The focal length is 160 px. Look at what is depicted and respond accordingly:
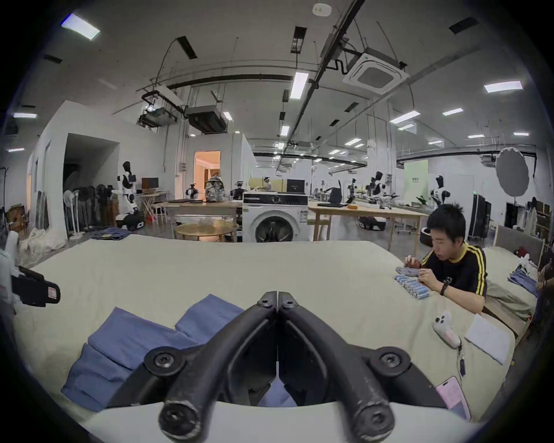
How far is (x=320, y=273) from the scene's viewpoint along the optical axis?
63.3 centimetres

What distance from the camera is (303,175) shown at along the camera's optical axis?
27.168ft

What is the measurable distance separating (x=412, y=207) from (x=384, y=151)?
3152 mm

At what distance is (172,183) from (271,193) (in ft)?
18.034

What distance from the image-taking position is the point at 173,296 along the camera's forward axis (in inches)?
16.48

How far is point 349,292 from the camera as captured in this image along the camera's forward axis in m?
0.495

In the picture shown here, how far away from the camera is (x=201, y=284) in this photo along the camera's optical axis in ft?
1.673

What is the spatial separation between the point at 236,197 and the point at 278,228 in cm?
149.5

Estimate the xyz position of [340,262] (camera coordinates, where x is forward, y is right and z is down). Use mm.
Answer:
(735, 307, 194)

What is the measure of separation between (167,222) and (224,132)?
14.051 ft

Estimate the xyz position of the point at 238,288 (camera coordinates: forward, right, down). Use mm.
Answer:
(512, -129, 226)

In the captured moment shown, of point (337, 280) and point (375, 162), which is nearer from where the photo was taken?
point (337, 280)

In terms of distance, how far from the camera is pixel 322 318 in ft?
1.265

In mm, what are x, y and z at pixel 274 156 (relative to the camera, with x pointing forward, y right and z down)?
(8381, -143, -3484)

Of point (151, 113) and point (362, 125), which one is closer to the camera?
point (151, 113)

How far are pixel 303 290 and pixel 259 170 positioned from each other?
863.6cm

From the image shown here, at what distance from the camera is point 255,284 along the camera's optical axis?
0.544 m

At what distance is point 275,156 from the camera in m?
8.305

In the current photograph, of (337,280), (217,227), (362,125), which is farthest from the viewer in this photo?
(362,125)

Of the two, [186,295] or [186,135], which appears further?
[186,135]

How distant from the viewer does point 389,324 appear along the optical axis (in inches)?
12.64

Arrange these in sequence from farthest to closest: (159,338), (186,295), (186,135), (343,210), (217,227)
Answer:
(186,135) > (217,227) > (343,210) > (186,295) > (159,338)

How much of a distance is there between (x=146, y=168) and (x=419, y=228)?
7.258 meters
